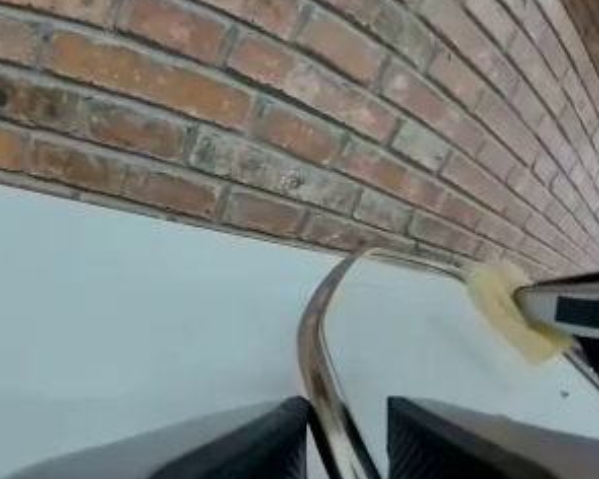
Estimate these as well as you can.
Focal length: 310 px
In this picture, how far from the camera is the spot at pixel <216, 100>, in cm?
About 33.7 centimeters from the camera.

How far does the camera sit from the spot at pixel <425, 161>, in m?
Maybe 0.463 meters.

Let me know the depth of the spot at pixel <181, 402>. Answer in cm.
It's roughly 14.3 centimeters from the lens.

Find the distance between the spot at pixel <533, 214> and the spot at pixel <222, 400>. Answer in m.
approx 0.812 meters

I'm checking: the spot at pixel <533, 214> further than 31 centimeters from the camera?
yes

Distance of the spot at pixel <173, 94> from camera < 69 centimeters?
yes

